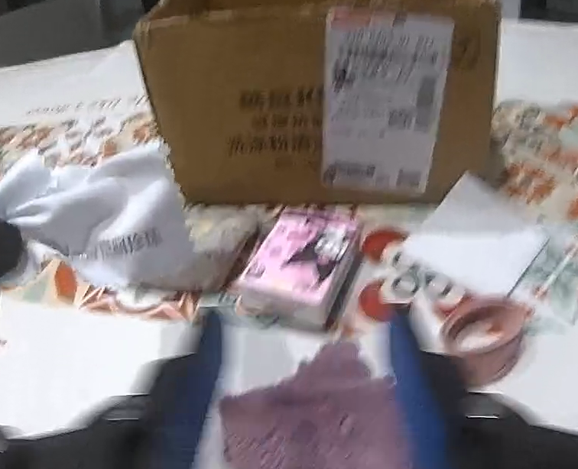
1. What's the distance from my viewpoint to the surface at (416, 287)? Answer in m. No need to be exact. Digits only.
0.28
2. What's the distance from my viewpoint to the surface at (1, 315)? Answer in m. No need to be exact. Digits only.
0.30
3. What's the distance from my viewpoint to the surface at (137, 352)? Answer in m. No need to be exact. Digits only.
0.27
